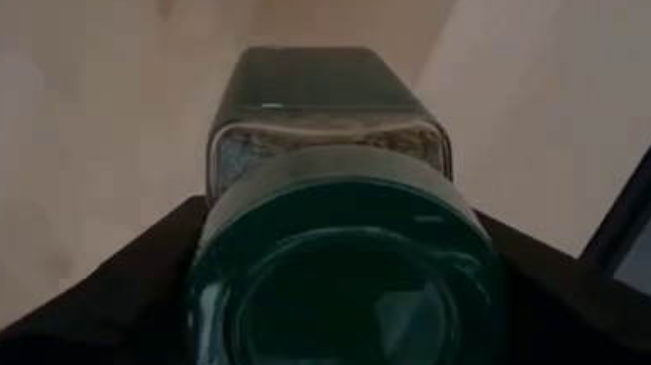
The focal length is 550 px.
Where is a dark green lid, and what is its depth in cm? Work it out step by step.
Location: (330, 185)
Edges: (190, 286), (503, 286)
Size in pixels = 503 - 190 = 313 px
Physical size: about 4.2 cm
Depth = focal length * physical size / size in pixels = 550 * 4.2 / 313 = 7.4 cm
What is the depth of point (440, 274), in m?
0.073
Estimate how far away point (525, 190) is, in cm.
27.4
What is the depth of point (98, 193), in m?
0.284
